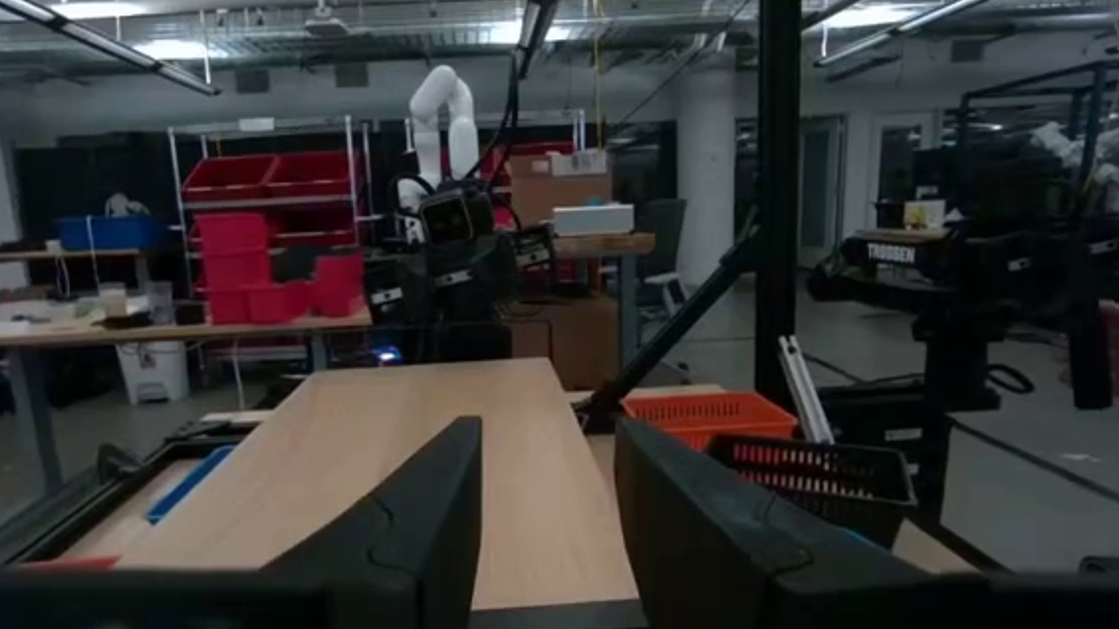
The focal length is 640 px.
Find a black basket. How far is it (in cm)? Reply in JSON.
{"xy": [842, 481], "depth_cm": 56.7}
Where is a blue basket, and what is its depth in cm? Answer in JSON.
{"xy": [124, 233], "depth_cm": 423.1}
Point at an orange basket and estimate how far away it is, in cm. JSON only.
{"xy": [697, 419], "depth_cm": 70.7}
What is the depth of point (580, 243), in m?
2.439
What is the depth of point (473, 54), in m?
5.156
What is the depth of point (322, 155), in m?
4.477
